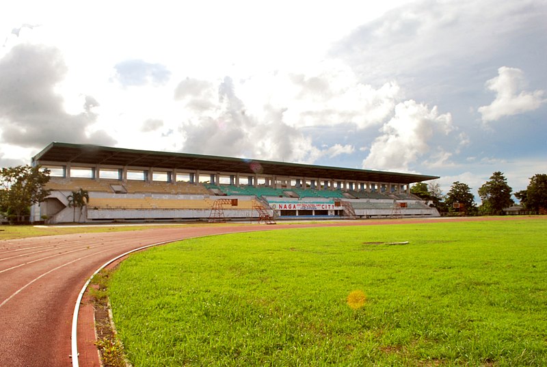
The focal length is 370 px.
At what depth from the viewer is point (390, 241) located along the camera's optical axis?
806 inches

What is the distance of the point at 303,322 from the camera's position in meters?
6.76

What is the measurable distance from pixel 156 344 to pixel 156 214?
5391 centimetres

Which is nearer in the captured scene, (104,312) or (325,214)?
(104,312)

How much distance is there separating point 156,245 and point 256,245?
6.17m

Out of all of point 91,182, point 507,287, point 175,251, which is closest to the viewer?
point 507,287

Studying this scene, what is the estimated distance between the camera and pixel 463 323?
6.57m

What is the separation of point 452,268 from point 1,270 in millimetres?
15254

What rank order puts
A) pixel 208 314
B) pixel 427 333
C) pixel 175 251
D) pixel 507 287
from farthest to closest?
1. pixel 175 251
2. pixel 507 287
3. pixel 208 314
4. pixel 427 333

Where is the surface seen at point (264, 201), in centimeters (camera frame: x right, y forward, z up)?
(-163, 7106, -352)

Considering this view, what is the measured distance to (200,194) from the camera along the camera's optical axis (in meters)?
66.2

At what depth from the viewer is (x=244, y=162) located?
68.0m

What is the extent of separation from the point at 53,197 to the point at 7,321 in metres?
50.1

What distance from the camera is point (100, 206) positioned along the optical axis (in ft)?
176

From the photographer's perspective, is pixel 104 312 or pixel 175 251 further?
pixel 175 251

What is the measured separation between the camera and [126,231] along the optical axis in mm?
33125

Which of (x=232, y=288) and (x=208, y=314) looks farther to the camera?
(x=232, y=288)

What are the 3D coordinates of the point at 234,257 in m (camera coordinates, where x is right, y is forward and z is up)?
(-1.54, 14.65, -2.93)

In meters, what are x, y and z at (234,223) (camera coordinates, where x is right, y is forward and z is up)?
(-5.69, 53.97, -5.74)

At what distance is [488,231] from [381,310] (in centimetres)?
2599

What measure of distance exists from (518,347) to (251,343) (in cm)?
401

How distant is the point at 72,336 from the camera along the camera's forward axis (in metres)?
6.75

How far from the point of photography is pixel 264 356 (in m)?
5.47
